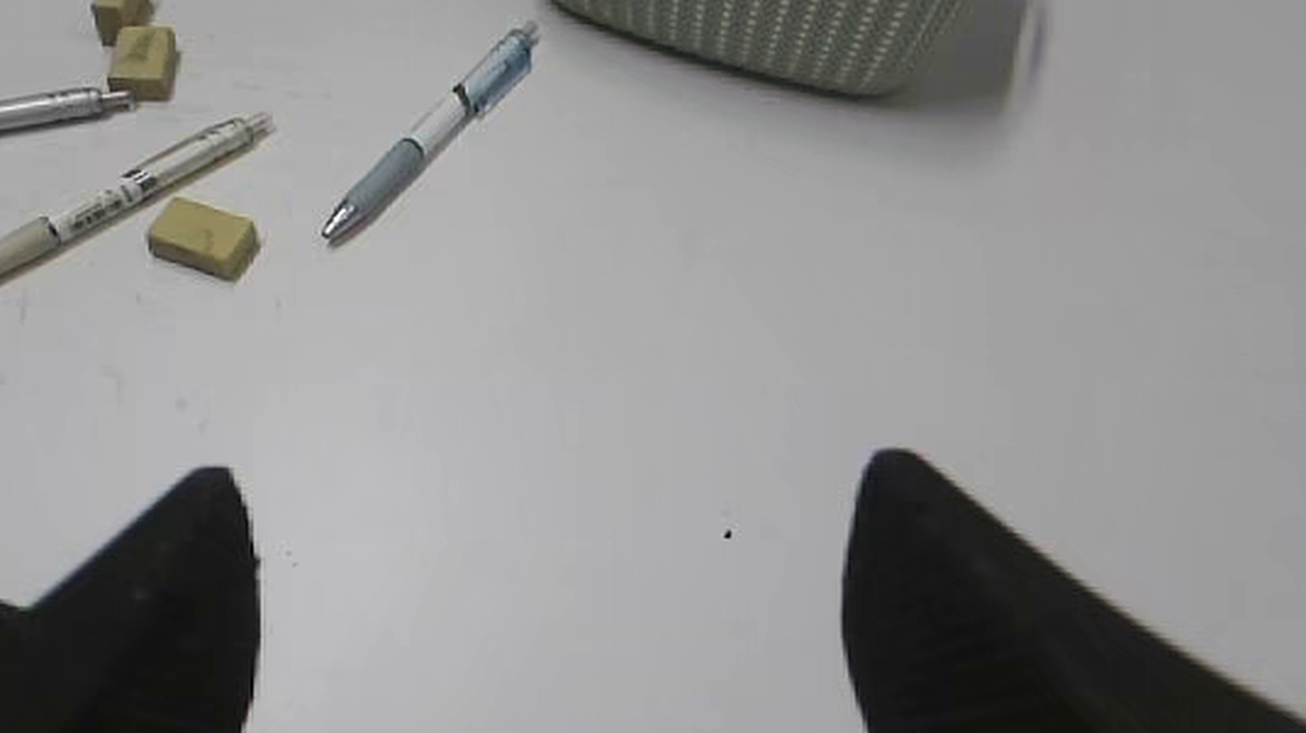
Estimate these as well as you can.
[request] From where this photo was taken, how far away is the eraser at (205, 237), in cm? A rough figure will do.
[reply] 42 cm
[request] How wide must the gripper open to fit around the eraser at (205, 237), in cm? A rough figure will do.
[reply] 2 cm
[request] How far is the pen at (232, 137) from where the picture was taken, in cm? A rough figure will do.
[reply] 46 cm
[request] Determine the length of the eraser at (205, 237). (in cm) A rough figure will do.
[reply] 4 cm
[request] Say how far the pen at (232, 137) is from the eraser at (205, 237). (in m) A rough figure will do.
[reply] 0.06 m
